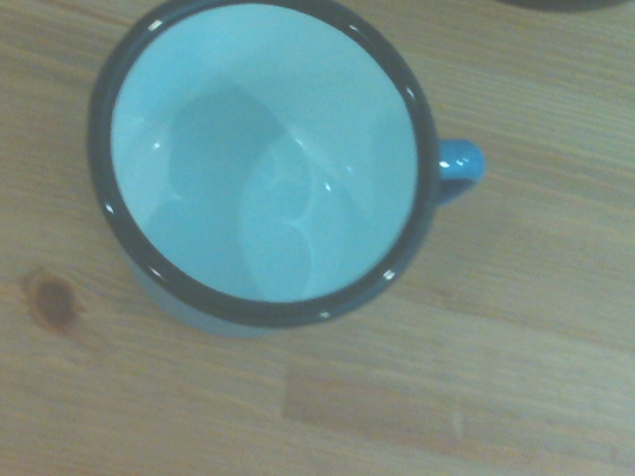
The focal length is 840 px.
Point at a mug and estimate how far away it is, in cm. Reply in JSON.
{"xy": [273, 170], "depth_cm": 28.4}
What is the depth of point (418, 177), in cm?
21.7
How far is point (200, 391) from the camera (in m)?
0.272
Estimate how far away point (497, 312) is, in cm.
29.4
